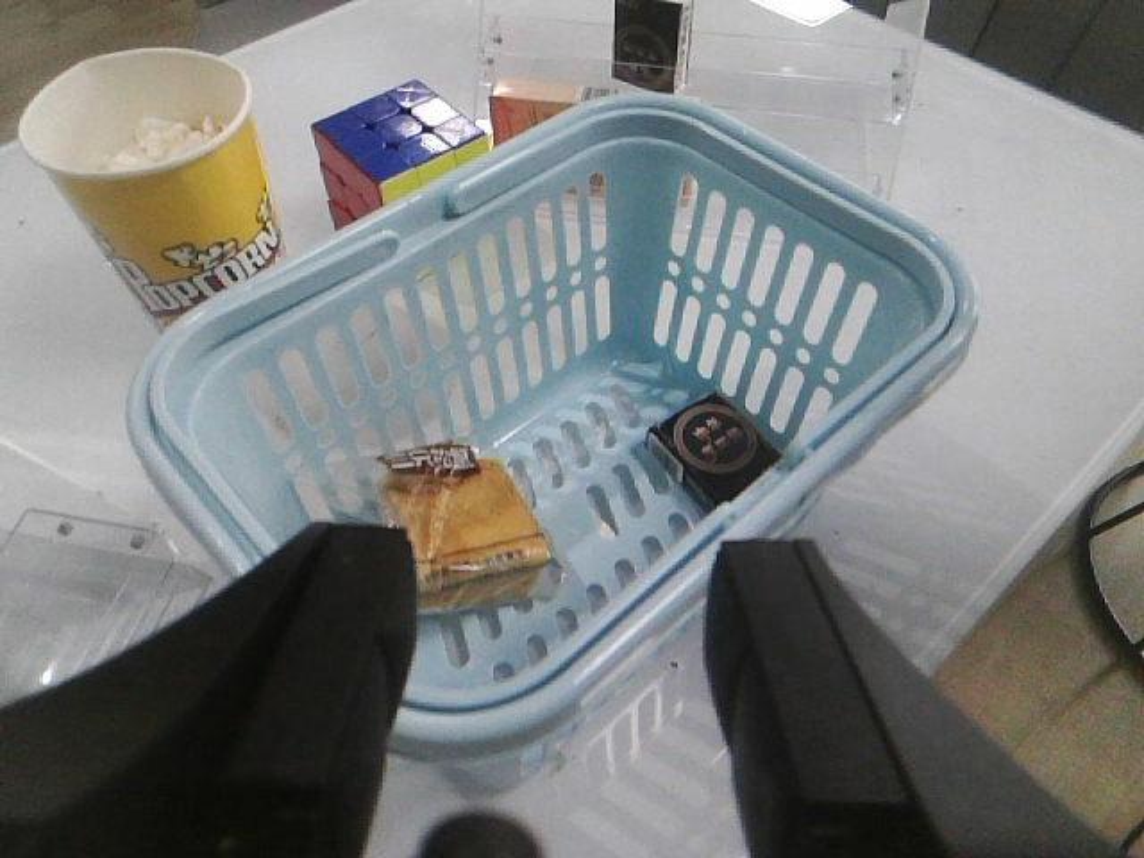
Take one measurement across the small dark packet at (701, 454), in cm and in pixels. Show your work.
Physical span ≈ 5.7 cm
Endpoints: (676, 479), (745, 415)
Span in the image = √((745 − 676)² + (479 − 415)²) = 94 px
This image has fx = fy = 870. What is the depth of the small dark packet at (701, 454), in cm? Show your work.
Depth = focal length × physical span ÷ span in the image = 870 × 5.7 ÷ 94 = 52.8 cm
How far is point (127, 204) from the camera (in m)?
0.459
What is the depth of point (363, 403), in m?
0.447
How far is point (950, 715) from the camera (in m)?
0.079
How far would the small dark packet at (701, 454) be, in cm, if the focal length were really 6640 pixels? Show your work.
Depth = focal length × physical span ÷ span in the image = 6640 × 5.7 ÷ 94 = 402.6 cm
